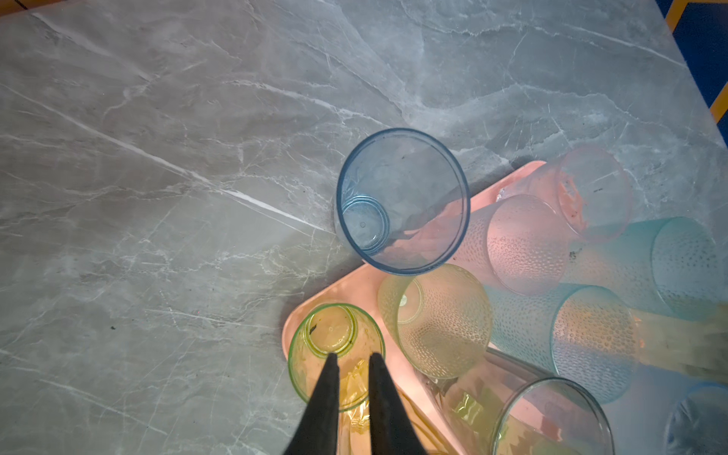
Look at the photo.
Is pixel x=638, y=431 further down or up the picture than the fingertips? In the picture, pixel x=638, y=431 appears further down.
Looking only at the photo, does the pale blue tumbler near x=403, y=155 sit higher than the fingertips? Yes.
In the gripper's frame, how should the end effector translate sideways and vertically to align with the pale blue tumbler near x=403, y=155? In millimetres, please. It's 31 mm right and 49 mm up in the gripper's frame.
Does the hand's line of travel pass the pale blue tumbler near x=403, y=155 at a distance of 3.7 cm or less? no
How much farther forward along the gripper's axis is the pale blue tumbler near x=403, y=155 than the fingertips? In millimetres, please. 107 mm from the fingertips.
